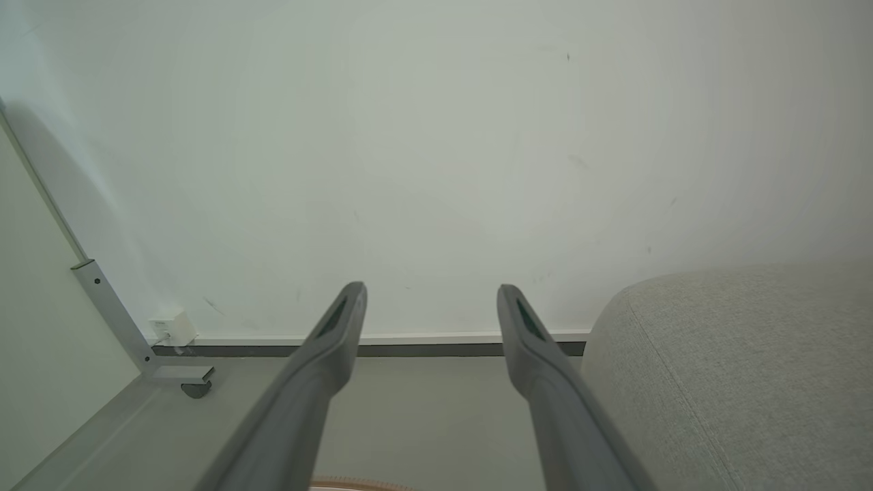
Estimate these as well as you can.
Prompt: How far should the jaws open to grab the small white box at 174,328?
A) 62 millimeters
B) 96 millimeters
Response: B

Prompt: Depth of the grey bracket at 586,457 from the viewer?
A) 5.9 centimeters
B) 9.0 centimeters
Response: A

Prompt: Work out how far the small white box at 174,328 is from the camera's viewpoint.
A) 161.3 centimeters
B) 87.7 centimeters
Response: B

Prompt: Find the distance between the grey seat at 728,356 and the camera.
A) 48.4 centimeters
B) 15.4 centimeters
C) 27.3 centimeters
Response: C

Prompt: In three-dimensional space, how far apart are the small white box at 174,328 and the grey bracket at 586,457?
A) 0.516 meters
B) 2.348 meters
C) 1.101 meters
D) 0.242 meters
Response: C

